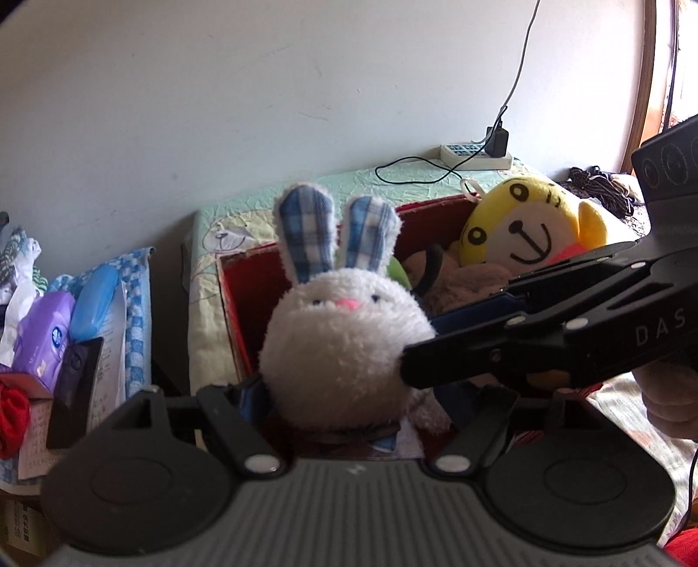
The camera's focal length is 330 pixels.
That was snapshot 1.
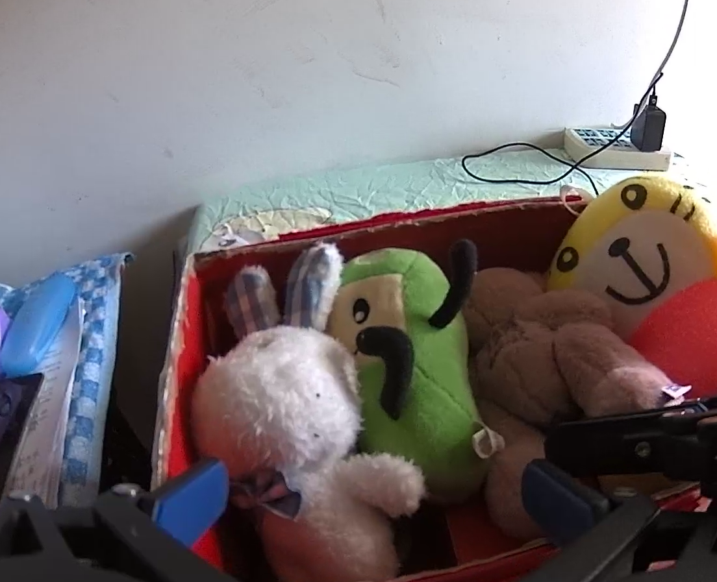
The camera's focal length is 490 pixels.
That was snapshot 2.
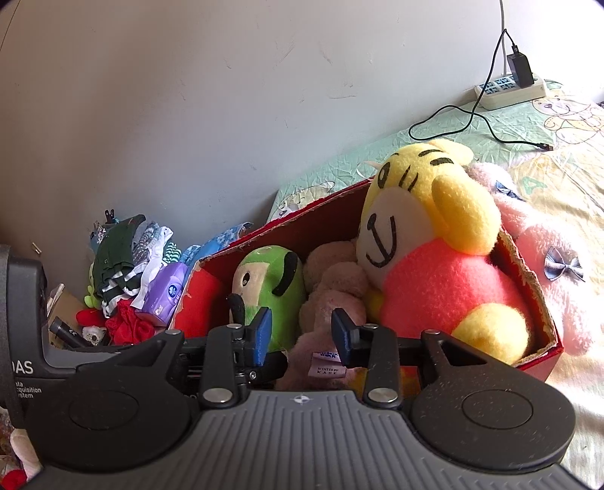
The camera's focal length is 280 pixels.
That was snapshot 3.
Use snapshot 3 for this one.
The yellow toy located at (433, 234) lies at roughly 0.143 m from the camera.
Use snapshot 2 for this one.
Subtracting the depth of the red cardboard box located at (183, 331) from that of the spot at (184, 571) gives -0.139 m.
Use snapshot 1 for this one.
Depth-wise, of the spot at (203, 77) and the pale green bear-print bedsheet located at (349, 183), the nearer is the spot at (203, 77).
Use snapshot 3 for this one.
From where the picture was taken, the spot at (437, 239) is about 0.142 m away.
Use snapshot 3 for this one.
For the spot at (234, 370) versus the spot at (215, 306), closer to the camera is the spot at (234, 370).
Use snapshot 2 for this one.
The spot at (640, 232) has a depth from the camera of 0.215 m.
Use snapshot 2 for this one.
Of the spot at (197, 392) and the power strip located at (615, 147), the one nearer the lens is the spot at (197, 392).
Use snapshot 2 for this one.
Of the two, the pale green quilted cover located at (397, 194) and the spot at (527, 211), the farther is the pale green quilted cover located at (397, 194).
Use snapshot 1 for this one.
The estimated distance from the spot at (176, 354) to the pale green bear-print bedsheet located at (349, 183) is 0.616 m.
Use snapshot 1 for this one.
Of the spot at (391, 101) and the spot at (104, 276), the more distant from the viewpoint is the spot at (391, 101).
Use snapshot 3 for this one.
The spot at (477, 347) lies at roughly 0.087 m from the camera.
